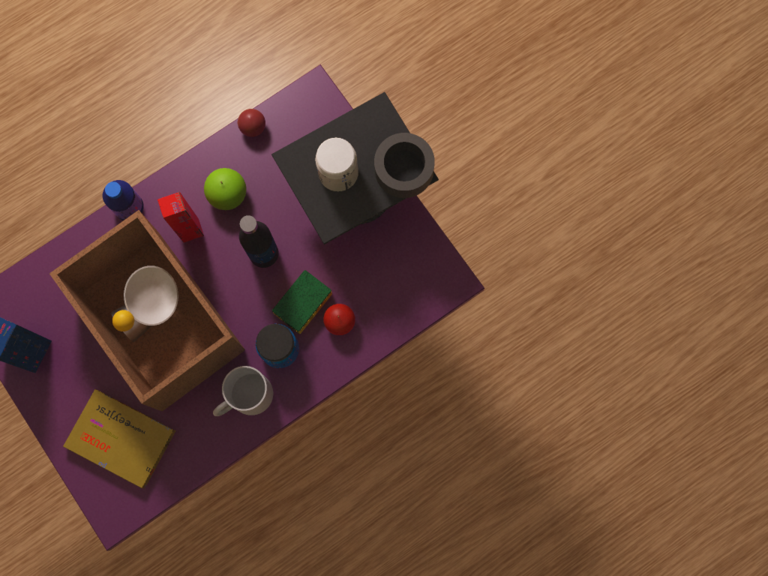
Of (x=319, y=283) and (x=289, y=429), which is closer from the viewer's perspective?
(x=319, y=283)

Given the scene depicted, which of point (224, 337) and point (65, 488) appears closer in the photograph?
point (224, 337)

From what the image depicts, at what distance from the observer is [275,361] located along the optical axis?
1.96 metres

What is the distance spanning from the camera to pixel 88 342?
2.06m

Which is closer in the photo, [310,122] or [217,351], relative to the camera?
[217,351]

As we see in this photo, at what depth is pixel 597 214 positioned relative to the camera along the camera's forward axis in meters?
2.85

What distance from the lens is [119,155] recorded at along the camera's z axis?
113.76 inches

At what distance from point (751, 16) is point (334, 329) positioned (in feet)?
5.60

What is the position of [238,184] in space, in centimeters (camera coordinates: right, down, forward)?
(-28.6, -20.3, 205.2)

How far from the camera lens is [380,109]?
1981 millimetres

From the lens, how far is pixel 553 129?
2.89 m

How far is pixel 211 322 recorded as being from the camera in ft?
6.76

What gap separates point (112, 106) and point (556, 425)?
4.933ft

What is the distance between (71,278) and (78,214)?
3.063ft

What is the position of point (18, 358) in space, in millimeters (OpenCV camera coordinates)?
(-680, 130, 1935)

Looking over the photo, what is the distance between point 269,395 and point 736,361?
1.39 metres

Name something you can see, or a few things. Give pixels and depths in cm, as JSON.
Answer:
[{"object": "sponge", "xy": [302, 301], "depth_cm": 203.5}, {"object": "ball", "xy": [123, 320], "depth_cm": 191.2}]

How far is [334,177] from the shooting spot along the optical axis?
186.7 centimetres
